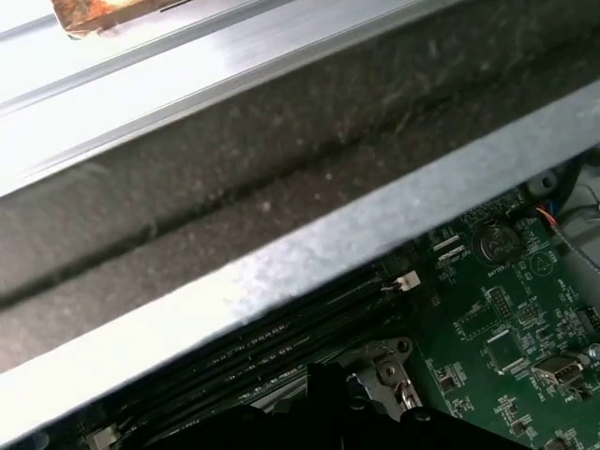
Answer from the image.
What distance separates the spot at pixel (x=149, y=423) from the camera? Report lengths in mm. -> ~165 mm
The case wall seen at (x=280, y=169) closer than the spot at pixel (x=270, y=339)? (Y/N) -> Y
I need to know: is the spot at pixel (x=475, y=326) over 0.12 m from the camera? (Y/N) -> Y
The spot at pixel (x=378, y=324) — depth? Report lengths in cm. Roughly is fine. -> ~18 cm
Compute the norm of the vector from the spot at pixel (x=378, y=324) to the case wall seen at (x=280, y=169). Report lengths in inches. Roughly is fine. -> ~6 in
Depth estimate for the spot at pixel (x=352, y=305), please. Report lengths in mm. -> ~177 mm
